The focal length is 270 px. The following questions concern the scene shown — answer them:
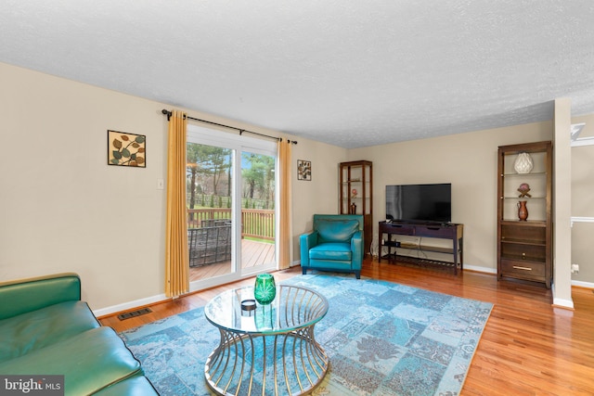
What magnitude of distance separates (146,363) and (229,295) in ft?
2.42

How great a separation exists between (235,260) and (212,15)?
123 inches

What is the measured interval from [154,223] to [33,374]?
2176 millimetres

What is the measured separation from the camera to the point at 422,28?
176cm

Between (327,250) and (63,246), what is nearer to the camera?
(63,246)

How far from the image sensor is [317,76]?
2.47 metres

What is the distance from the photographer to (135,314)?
2.86m

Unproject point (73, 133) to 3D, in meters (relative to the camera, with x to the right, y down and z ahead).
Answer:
(-2.14, -0.62, 2.62)

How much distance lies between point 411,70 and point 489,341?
2.42m

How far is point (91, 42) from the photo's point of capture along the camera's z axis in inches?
75.9

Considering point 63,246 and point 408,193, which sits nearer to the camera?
point 63,246

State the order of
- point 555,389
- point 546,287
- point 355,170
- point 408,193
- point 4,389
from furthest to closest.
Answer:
point 355,170 > point 408,193 > point 546,287 > point 555,389 > point 4,389

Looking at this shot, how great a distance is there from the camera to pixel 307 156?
203 inches

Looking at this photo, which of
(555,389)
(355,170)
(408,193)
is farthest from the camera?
(355,170)

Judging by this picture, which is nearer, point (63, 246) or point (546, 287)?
point (63, 246)

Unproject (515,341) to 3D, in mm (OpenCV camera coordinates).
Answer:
(1856, 1221, 2318)

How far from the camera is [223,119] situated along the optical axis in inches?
150

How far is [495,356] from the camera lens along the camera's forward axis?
83.1 inches

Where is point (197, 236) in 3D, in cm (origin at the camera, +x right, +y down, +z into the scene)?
(-133, 52, 365)

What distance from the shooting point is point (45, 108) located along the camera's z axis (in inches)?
97.2

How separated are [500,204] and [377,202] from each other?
213cm

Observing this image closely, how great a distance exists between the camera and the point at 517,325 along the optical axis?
8.60ft

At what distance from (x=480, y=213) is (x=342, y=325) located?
334 cm
